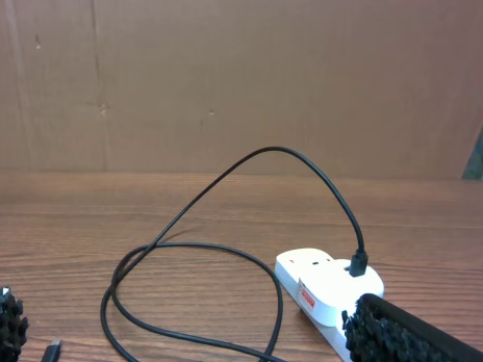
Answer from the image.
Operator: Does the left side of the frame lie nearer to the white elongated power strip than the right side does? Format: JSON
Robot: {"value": "no"}
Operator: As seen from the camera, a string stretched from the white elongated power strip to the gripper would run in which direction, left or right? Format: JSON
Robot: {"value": "left"}
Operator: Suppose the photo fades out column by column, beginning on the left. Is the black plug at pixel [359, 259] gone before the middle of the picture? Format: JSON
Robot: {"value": "no"}
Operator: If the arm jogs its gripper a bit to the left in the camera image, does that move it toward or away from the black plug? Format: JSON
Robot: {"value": "away from"}
